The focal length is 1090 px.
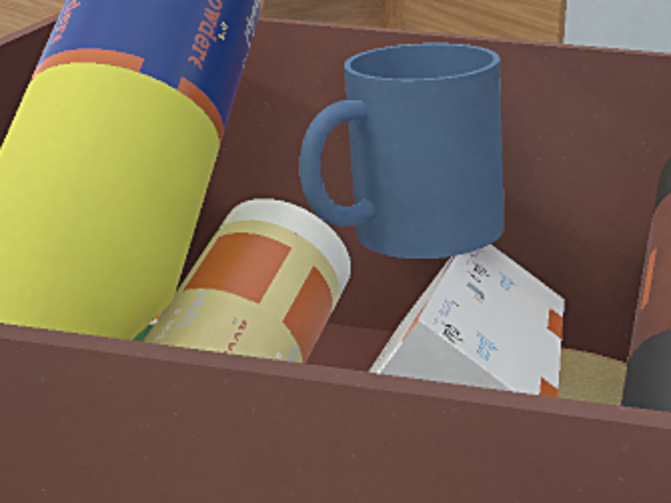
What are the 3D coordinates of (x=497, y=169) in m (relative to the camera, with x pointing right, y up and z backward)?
(0.081, 0.041, -0.543)

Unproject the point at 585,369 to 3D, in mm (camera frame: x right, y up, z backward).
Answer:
(145, -69, -627)

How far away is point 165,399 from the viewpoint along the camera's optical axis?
346 millimetres

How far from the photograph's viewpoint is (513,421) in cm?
31.4

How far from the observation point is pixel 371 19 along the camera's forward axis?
2.11 metres

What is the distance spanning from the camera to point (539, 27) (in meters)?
1.67

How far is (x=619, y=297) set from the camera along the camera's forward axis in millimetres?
716

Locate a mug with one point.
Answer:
(417, 151)

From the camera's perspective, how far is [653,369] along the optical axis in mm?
479

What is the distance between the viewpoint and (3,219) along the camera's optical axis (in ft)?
1.47

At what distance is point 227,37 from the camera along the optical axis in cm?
51.6
